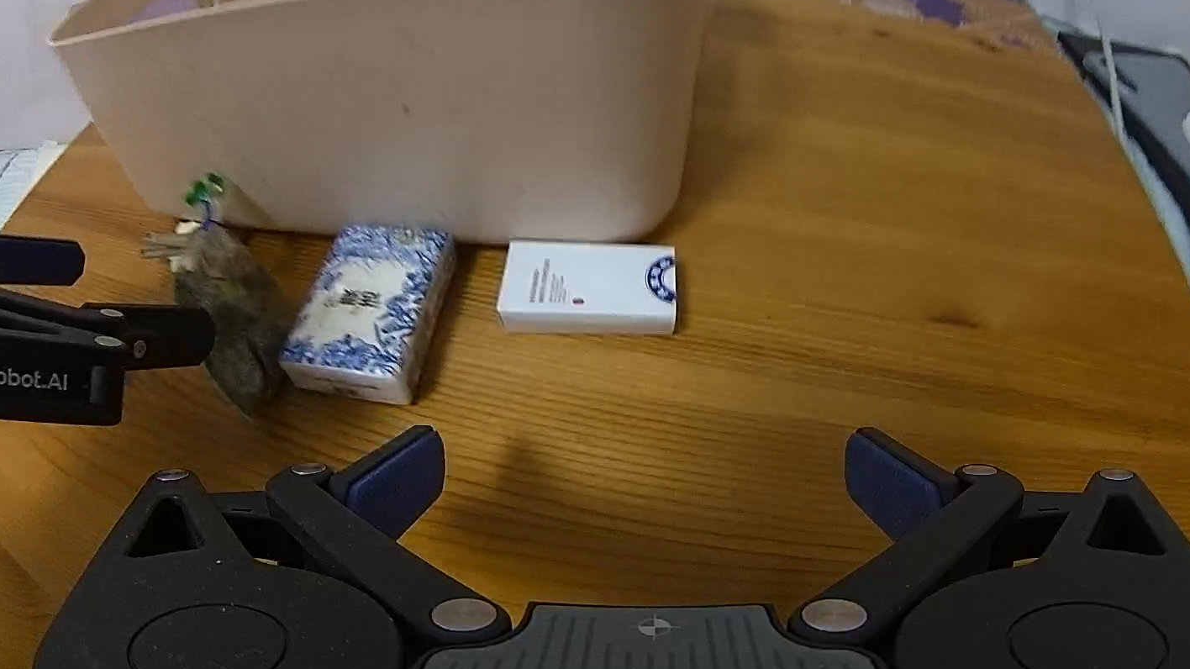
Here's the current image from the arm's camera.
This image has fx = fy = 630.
(1) In the photo, is the blue-and-white patterned tissue pack further right or further left than the white box at (591, 287)?
Solution: left
(2) Which way does the beige plastic bin at (406, 60) need to move, left or right, to be horizontally centred in the photo?
Solution: right
(3) With respect to the picture, does the beige plastic bin at (406, 60) head down or up to reach the blue-and-white patterned tissue pack?
Solution: down
(4) Given a 1 cm finger opening, is the white box at (591, 287) too wide? Return a boolean.
Solution: true
(5) Compared to the beige plastic bin at (406, 60), is the white box at (591, 287) down or up on screen?
Solution: down
